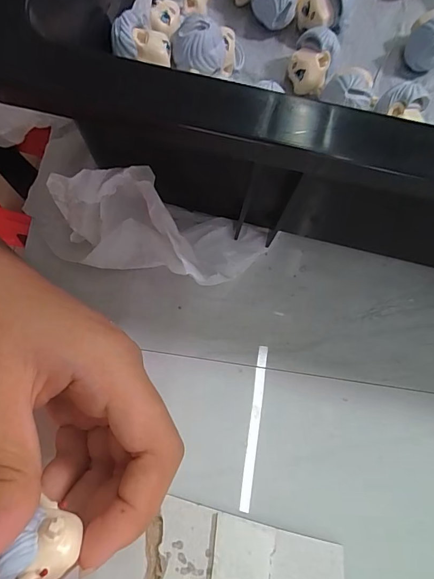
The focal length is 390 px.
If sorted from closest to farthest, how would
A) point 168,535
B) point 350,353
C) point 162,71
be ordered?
point 162,71, point 168,535, point 350,353

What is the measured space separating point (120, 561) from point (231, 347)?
0.363ft

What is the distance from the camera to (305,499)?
0.562ft

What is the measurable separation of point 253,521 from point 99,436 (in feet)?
0.260

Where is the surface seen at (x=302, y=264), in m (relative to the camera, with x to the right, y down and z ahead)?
(0.043, -0.012, 0.201)

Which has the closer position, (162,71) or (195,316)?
(162,71)

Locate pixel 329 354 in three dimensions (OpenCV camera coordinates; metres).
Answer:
(0.055, 0.033, 0.191)

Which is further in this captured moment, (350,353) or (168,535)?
(350,353)

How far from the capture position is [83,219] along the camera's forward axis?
168mm

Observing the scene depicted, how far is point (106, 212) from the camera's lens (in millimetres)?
169

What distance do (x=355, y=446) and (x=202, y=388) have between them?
0.254ft

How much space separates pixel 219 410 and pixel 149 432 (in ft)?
0.213

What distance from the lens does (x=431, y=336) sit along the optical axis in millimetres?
197

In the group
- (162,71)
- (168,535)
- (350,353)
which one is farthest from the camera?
(350,353)

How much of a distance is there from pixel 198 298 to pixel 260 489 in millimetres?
95

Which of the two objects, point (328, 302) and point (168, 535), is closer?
point (168, 535)

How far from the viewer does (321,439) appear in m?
0.180

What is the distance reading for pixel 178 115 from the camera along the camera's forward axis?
0.141 meters

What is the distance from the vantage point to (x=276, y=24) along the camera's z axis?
0.220 m

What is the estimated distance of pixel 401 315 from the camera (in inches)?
7.82

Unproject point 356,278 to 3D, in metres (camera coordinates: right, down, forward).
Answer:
(0.071, -0.005, 0.202)

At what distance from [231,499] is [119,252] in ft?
0.410

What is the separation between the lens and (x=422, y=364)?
19.2cm
